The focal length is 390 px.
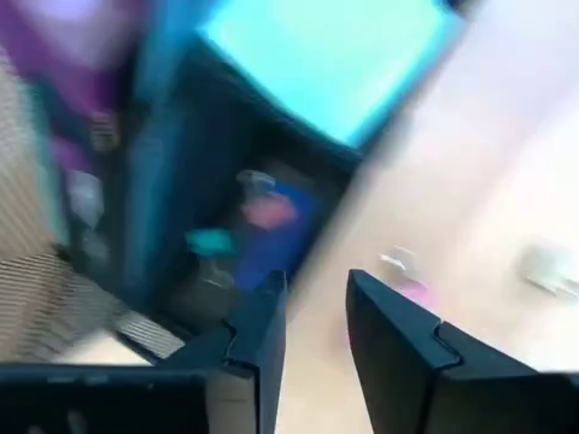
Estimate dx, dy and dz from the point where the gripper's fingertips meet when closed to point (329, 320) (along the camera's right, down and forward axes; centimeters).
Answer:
(1.4, 2.8, 7.2)

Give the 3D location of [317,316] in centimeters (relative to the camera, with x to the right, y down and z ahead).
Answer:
(1.3, 4.6, 18.2)

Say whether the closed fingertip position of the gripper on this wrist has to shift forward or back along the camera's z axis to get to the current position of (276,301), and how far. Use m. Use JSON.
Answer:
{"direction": "back", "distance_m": 0.027}

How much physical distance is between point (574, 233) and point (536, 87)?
68 mm

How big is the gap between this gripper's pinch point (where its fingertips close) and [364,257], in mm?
79

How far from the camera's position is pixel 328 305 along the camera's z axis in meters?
0.182

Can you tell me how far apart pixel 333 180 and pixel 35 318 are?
0.499 ft

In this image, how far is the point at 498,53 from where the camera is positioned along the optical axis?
0.182m

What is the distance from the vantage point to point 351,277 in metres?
0.101

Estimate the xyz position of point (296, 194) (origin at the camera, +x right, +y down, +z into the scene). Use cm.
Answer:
(0.3, -1.0, 18.1)

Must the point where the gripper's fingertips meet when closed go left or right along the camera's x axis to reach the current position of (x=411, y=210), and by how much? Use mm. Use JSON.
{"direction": "right", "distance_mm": 51}

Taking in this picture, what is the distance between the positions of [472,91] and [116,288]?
0.600 ft

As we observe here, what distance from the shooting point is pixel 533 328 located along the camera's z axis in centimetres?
18.1

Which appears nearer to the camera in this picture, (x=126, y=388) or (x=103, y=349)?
(x=126, y=388)

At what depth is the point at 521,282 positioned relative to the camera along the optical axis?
0.181 m

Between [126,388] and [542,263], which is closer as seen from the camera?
[126,388]

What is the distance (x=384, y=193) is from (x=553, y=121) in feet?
0.270

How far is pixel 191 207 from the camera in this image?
0.560 ft

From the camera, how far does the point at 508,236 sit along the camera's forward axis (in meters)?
0.182

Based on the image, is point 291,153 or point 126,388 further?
point 291,153

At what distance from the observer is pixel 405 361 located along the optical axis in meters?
0.064

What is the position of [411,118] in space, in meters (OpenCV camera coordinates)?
(0.056, -0.045, 0.183)

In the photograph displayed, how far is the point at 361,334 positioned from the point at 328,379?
109 mm

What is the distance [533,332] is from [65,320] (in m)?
0.213

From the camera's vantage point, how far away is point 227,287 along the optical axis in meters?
0.182
